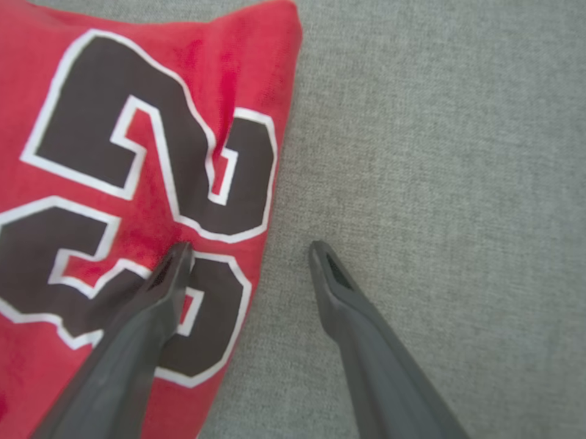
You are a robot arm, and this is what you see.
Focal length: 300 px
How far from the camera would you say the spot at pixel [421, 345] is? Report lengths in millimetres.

97 mm

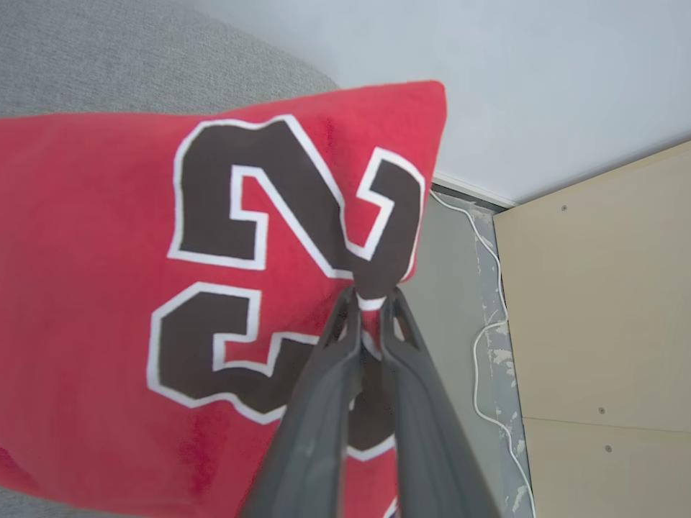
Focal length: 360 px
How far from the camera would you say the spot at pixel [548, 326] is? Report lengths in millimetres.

788 mm

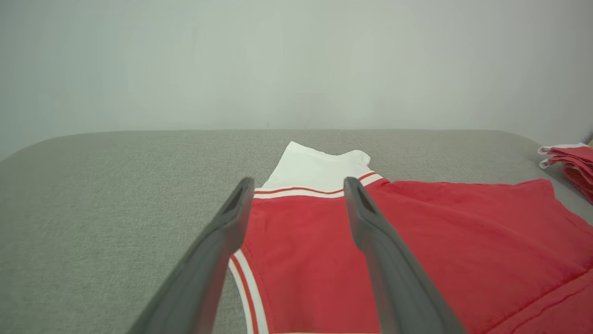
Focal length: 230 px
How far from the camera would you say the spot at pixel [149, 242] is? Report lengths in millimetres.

200 mm

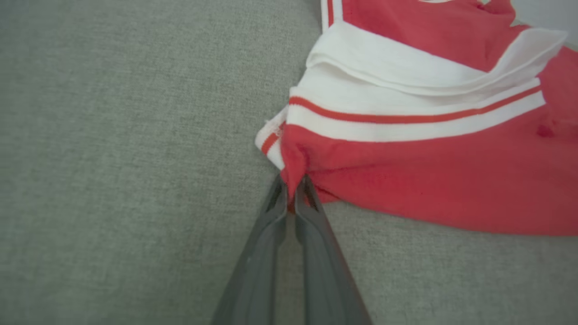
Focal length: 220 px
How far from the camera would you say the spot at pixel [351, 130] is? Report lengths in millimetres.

112 mm

